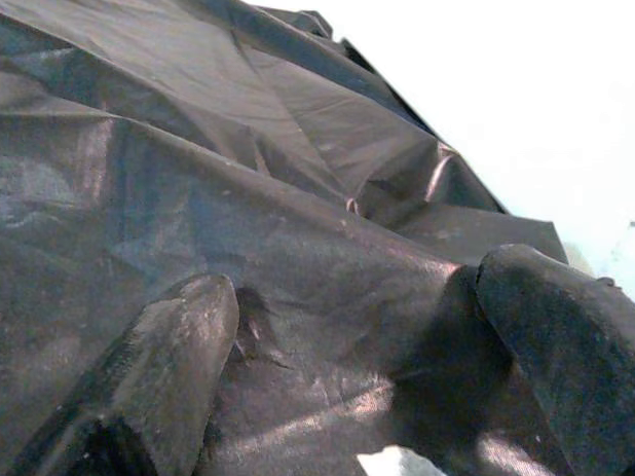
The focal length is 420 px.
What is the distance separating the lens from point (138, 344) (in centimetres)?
6.7

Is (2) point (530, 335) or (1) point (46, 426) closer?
(1) point (46, 426)

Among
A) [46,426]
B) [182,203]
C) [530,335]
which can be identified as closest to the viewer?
[46,426]

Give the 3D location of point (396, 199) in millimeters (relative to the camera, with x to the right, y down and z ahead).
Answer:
(29, -14, 152)

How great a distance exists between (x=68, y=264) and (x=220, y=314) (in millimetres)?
51

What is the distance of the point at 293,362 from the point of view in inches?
4.21

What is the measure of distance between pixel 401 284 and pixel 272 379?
40 millimetres

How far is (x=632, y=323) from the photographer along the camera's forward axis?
6.2 centimetres

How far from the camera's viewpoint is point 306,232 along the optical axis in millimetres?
114

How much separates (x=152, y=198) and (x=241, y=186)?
0.027 metres

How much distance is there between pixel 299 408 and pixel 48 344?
0.063 m

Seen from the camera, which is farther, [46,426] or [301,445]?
[301,445]

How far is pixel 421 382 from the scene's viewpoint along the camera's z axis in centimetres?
10.1

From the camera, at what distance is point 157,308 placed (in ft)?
0.248

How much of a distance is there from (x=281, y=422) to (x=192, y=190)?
2.69 inches

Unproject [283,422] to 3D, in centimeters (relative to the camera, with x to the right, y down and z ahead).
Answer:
(-0.8, 4.3, 9.9)

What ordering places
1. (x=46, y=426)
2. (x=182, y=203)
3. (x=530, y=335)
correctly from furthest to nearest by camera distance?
(x=182, y=203) → (x=530, y=335) → (x=46, y=426)

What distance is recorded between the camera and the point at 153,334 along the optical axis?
0.069 m

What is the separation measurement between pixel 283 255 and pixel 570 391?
71 millimetres

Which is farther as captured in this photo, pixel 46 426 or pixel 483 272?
pixel 483 272

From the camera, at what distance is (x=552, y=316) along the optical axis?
79mm

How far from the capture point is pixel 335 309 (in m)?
0.109

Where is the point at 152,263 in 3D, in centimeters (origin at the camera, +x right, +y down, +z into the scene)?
(-4.6, 0.7, 11.7)
